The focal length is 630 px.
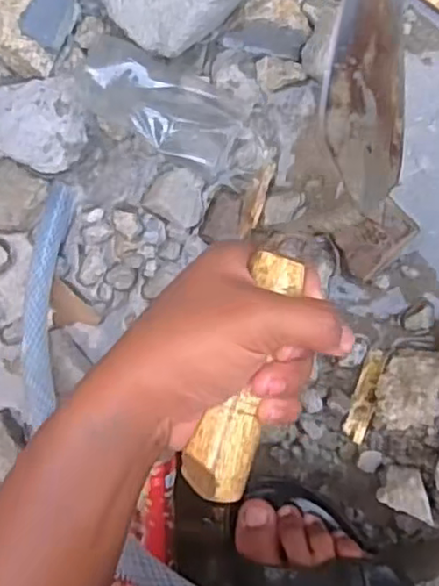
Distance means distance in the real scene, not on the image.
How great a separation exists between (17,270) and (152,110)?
6.78 inches

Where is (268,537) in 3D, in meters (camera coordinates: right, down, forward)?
(0.033, 0.166, 0.463)

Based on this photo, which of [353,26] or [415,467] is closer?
[353,26]

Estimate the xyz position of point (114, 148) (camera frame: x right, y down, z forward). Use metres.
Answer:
(-0.086, -0.119, 0.504)

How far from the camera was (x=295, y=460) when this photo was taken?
52.0cm

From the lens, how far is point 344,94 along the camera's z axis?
0.261m

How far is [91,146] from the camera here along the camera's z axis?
0.511 metres

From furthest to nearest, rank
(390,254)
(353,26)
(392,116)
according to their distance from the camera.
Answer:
1. (390,254)
2. (392,116)
3. (353,26)

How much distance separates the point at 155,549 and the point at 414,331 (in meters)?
0.249

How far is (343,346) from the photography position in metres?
0.296

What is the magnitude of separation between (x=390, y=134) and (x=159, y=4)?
0.233m

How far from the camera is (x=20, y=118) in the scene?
487mm

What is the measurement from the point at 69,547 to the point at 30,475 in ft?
0.107

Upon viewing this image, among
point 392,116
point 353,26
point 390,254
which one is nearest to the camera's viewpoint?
point 353,26

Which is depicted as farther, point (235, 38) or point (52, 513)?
point (235, 38)

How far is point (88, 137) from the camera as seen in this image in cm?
50.7

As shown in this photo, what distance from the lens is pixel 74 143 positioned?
1.636 feet

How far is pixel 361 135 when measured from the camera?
0.908ft

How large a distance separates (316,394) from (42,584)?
0.286 metres

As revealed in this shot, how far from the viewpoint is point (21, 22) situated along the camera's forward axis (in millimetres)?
462

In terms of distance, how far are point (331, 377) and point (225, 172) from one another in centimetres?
18.1

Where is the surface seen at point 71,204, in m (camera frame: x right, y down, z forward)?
(-0.122, -0.073, 0.509)

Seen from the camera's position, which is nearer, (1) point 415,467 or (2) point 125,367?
(2) point 125,367
